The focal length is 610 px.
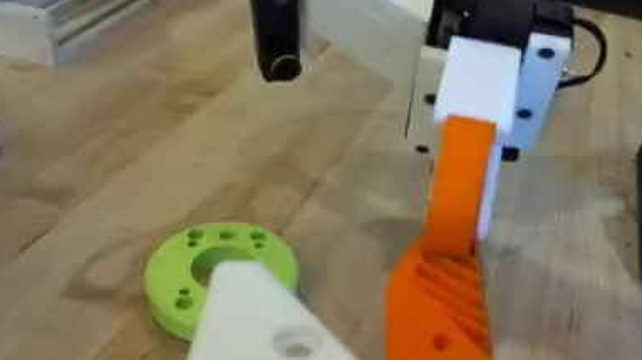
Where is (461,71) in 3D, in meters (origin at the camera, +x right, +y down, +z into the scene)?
(0.059, -0.045, 0.250)

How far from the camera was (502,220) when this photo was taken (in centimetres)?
45.6

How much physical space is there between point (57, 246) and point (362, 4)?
9.59 inches

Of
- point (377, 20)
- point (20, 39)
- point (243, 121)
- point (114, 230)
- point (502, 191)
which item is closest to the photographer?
point (377, 20)

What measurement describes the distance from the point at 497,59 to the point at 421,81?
0.150ft

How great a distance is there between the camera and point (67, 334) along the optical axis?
34.7cm

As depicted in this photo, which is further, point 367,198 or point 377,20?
point 367,198

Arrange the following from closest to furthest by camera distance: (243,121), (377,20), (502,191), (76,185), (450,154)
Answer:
(450,154)
(377,20)
(76,185)
(502,191)
(243,121)

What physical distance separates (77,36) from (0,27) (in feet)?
0.209

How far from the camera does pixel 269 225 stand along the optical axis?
432mm

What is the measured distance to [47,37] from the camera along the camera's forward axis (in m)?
0.574

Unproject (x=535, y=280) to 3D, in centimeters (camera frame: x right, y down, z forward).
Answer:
(14.7, 6.9, 40.4)

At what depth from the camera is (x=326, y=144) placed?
52.2cm

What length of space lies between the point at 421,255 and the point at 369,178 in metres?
0.258

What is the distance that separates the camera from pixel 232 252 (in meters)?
0.383

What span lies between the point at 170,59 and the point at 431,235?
1.507ft

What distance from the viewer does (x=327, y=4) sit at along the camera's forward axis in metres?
0.345

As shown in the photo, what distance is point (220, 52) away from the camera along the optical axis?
644mm

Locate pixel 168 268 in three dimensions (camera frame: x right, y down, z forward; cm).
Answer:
(-8.8, 5.2, 36.3)

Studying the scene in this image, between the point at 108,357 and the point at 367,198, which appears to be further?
the point at 367,198

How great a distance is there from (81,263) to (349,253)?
0.168 metres

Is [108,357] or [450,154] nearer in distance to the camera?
[450,154]

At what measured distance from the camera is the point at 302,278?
0.392m
